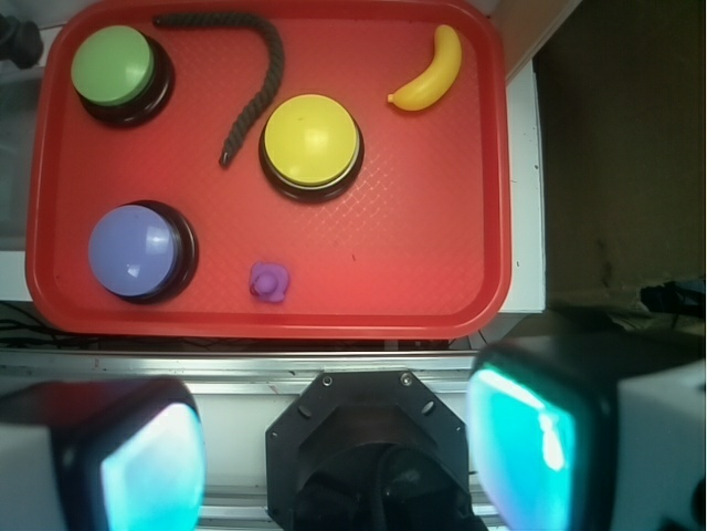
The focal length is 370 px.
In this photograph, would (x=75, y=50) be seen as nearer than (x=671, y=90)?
No

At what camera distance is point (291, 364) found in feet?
0.979

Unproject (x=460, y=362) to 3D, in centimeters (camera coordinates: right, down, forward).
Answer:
(10.4, 7.7, 30.3)

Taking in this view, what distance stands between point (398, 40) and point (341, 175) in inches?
6.17

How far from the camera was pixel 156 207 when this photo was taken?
293mm

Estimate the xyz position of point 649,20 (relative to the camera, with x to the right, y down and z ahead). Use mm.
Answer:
(228, -182, 227)

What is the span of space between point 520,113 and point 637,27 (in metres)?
0.115

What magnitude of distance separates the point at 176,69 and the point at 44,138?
0.131 meters

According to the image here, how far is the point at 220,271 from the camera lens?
12.18 inches

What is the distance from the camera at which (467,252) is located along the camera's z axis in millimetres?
322

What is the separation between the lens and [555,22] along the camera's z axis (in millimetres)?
249

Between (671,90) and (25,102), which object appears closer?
(671,90)

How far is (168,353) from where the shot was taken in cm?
30.2

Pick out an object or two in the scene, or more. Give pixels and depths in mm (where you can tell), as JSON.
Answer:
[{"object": "yellow button", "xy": [312, 141], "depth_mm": 282}, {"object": "red tray", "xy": [493, 166], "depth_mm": 321}, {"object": "banana", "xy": [431, 74], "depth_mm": 313}, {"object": "dark rope", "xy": [272, 81]}]

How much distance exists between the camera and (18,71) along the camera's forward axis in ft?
1.027

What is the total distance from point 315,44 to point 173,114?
144 mm

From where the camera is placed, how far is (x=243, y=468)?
299mm
